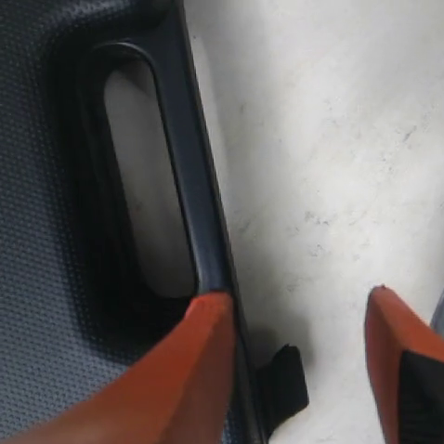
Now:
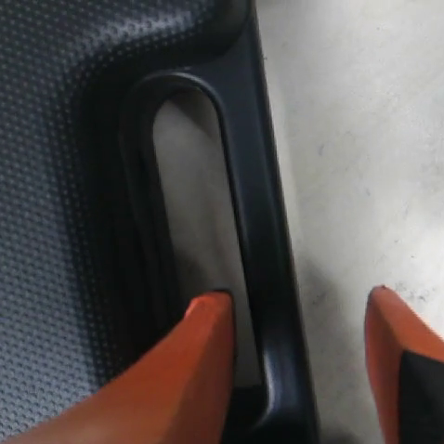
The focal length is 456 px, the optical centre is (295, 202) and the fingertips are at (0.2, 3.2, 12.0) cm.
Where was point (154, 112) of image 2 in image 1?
[103, 76]
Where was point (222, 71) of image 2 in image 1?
[156, 42]
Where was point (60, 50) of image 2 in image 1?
[33, 23]
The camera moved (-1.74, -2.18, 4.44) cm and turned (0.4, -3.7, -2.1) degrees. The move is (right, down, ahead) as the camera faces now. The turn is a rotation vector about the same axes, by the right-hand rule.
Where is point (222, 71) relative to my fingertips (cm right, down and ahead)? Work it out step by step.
Same point in image 1: (156, 42)
Lens distortion: small
Without the rotation = (156, 42) rotated by (-0.4, 3.7, 2.1) degrees = (194, 44)
Parallax in x = 194 - 222 = -28 px
Pixels from centre = 194 - 295 = -101 px
Depth = (focal length * move right - pixels from centre * move ahead) / parallax = (456 * (-1.74) - (-101) * 4.44) / (-28) = (-793.44 - (-448.44)) / (-28) = -345 / (-28) = 12.3 cm
Right of the camera = (x - centre x) * depth / focal length = (222 - 295) * 12.3 / 456 = -2.0 cm
Down from the camera = (y - centre y) * depth / focal length = (71 - 202) * 12.3 / 456 = -3.5 cm
Offset = (right, down, depth) - fingertips = (-2.0, -3.5, 12.3) - (0.2, 3.2, 12.0) = (-2.2, -6.7, 0.3) cm
Between the fingers? no
